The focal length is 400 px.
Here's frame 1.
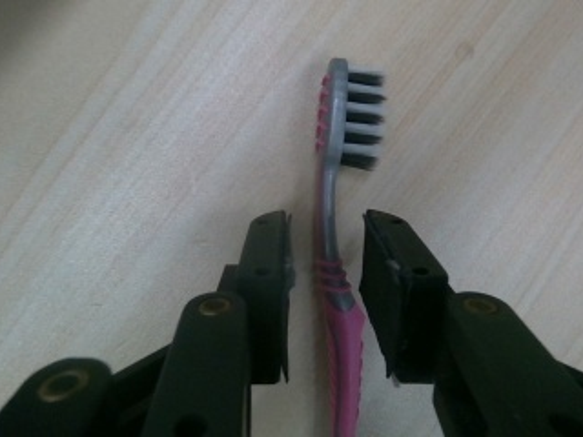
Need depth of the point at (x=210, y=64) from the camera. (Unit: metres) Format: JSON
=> {"value_m": 0.116}
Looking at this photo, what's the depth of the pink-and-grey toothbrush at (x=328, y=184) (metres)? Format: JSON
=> {"value_m": 0.117}
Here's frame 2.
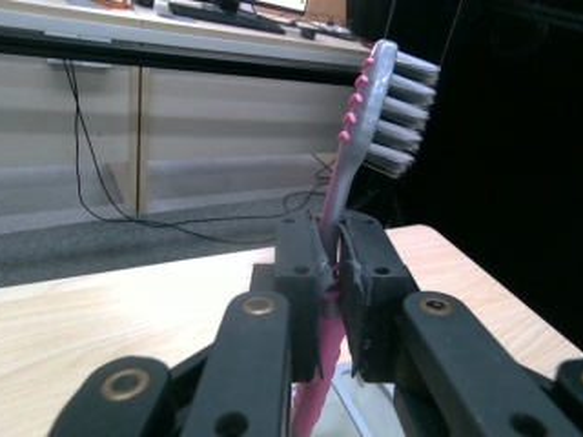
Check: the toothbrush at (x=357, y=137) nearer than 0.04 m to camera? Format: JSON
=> {"value": false}
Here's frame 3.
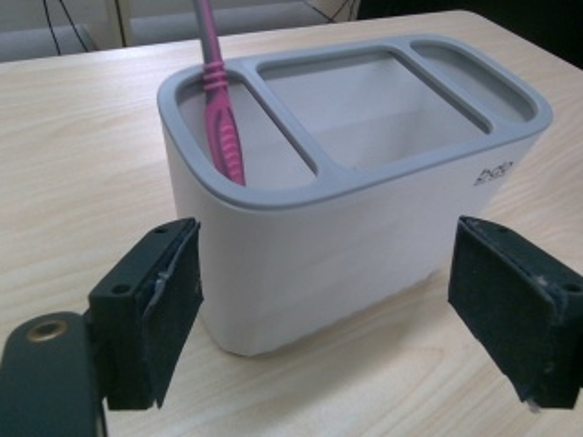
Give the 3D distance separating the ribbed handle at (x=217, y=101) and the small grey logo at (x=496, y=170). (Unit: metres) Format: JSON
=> {"value_m": 0.111}
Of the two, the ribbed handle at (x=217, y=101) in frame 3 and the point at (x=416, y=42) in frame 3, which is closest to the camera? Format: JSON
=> {"value": "ribbed handle at (x=217, y=101) in frame 3"}
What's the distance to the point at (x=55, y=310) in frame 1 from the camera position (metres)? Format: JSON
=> {"value_m": 0.112}
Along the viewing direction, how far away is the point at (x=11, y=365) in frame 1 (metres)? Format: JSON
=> {"value_m": 0.110}
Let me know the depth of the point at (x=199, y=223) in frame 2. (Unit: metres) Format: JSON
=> {"value_m": 1.658}
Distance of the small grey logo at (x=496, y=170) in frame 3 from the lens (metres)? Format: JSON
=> {"value_m": 0.155}
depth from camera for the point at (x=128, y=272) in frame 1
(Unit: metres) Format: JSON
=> {"value_m": 0.114}
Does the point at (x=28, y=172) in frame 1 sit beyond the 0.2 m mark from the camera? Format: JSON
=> {"value": false}
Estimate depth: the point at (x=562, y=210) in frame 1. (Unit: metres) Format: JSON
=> {"value_m": 0.136}
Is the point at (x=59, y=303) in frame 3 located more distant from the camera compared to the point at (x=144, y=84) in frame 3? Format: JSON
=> {"value": false}
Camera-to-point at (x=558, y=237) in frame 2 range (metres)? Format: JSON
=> {"value_m": 1.184}
